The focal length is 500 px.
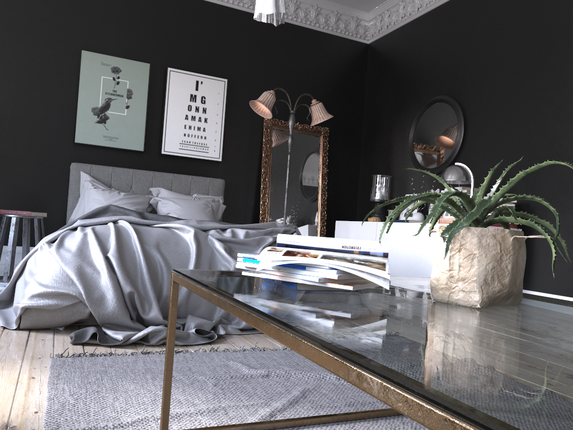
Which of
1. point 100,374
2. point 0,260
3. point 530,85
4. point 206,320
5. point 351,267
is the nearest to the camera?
point 351,267

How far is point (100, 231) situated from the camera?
11.0ft

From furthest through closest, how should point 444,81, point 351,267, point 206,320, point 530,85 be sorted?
point 444,81
point 530,85
point 206,320
point 351,267

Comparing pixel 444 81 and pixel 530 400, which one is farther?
pixel 444 81

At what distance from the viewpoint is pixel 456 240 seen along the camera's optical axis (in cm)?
121

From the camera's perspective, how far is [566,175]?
4.30 m

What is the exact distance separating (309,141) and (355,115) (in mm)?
882

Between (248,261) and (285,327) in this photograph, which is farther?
(248,261)

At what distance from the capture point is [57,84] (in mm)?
5566

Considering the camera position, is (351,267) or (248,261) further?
(248,261)

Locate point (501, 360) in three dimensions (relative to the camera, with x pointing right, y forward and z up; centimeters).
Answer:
(29, 66, -18)

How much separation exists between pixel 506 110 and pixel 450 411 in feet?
16.6

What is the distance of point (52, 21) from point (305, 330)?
596 centimetres

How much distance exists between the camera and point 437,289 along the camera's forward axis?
1240 millimetres

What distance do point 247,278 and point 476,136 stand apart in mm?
4469

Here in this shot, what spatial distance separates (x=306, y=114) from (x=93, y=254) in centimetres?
436

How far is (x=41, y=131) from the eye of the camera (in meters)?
5.51

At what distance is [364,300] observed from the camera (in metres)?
1.17

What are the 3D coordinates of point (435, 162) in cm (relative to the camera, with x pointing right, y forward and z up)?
(173, 576, 72)

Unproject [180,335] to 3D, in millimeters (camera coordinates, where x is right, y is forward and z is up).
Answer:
(-626, 2929, -653)

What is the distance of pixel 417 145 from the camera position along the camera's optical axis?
608 cm

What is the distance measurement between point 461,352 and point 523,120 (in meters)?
4.66

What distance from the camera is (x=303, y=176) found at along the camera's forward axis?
6780 mm
